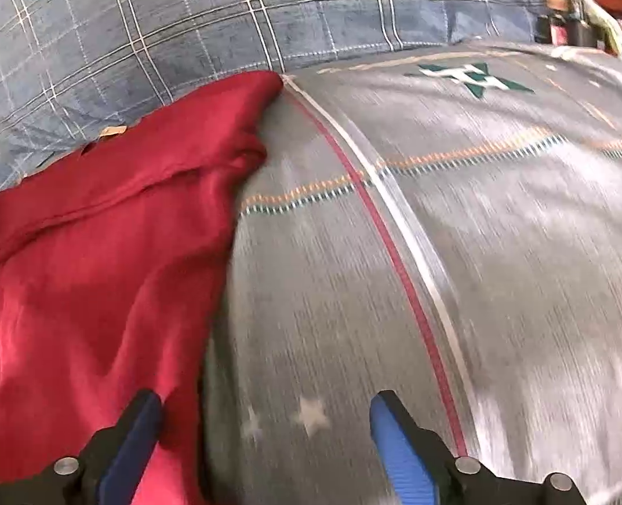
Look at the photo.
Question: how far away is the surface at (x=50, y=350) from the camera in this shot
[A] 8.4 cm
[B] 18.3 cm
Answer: [B] 18.3 cm

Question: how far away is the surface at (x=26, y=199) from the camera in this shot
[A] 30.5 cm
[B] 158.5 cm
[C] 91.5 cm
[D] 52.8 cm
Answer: [A] 30.5 cm

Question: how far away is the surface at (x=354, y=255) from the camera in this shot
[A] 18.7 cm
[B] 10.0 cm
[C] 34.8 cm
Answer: [A] 18.7 cm

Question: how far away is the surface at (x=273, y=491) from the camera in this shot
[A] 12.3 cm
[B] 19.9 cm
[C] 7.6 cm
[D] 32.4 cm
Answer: [A] 12.3 cm

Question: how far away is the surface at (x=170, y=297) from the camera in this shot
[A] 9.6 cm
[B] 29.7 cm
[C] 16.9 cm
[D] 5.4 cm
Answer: [C] 16.9 cm

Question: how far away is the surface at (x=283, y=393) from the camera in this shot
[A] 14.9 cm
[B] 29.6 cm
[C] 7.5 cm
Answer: [A] 14.9 cm

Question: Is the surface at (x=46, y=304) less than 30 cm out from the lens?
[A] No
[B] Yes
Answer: [B] Yes

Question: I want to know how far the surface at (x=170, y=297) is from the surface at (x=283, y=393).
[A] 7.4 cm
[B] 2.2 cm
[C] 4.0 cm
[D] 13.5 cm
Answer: [A] 7.4 cm

